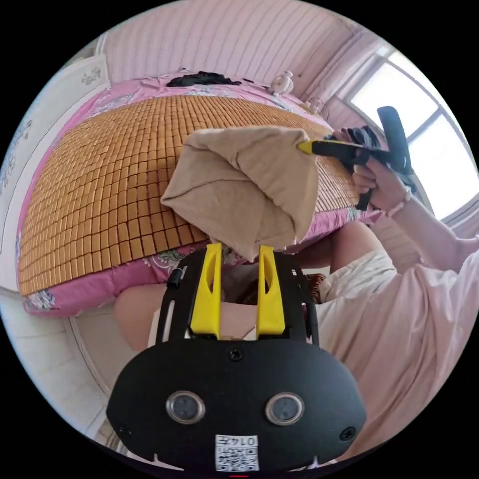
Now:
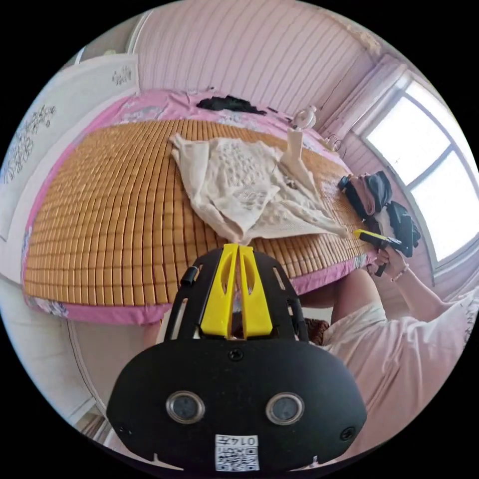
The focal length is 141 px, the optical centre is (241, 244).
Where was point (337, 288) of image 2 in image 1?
[332, 241]
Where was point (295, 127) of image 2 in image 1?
[272, 93]
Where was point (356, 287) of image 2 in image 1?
[353, 237]
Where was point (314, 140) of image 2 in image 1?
[294, 105]
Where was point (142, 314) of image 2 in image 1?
[111, 276]
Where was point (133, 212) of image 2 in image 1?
[103, 181]
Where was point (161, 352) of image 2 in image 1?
on the gripper
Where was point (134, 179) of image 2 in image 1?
[104, 155]
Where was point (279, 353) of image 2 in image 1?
on the gripper
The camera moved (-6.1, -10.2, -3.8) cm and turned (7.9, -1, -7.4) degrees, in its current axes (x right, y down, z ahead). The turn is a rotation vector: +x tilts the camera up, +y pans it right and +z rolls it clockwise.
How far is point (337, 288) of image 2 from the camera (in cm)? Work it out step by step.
In image 1: (332, 241)
Lens distortion: too large to triangulate
Depth by eye ≈ 62.7 cm
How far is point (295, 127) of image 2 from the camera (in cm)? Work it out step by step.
In image 1: (272, 93)
Lens distortion: too large to triangulate
Depth by eye ≈ 120.6 cm
